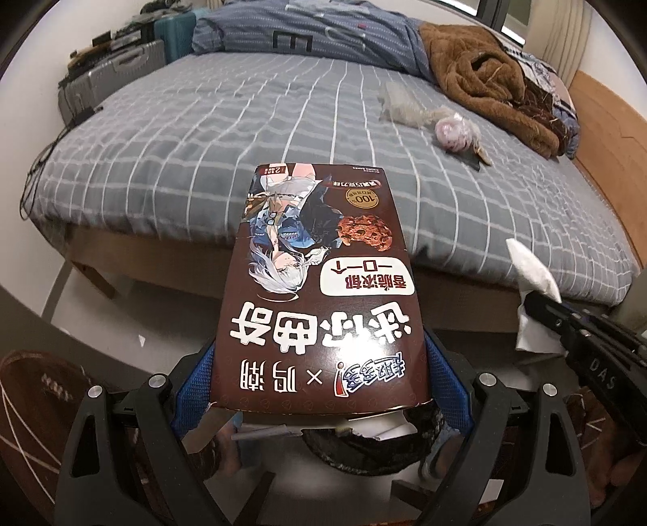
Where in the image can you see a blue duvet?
(307,32)

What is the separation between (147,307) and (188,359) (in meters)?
0.78

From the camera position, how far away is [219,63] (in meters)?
0.56

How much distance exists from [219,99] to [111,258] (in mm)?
364

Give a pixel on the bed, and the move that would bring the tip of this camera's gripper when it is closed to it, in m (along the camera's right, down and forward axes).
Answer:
[242, 134], offset (-0.099, -0.200, 0.139)

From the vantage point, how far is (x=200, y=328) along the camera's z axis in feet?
2.13

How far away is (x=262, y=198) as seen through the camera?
0.453 ft

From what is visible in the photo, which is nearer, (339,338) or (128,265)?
(339,338)

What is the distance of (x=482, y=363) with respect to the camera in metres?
0.66

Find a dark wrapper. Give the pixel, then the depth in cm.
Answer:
(473, 160), 31.8 cm

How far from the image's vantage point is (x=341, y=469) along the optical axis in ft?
0.97

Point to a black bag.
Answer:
(364, 436)

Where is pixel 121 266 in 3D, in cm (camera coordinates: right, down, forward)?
(-40.4, 0.1, 38.3)

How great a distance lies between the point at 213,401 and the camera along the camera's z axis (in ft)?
0.26

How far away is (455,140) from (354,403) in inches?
14.85

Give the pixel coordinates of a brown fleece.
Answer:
(493, 77)

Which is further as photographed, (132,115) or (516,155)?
(516,155)

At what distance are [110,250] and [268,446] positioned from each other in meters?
0.58

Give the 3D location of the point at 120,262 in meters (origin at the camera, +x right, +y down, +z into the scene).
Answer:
(-0.390, -0.008, 0.367)

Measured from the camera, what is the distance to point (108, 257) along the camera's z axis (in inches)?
14.01

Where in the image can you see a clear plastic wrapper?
(398, 103)

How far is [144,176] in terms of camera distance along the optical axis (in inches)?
8.95

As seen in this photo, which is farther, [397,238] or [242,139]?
[242,139]
